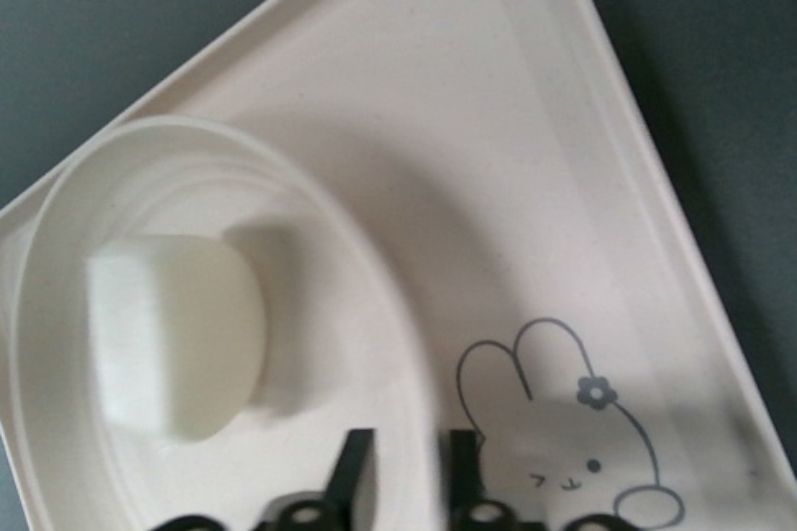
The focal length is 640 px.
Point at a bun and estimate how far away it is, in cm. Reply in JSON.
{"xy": [173, 333], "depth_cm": 18.1}
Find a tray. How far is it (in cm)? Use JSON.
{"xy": [564, 171], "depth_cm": 17.0}
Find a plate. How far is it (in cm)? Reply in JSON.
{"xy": [338, 351], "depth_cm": 20.4}
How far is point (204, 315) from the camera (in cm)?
18.9
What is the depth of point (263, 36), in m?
0.208
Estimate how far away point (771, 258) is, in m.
0.153
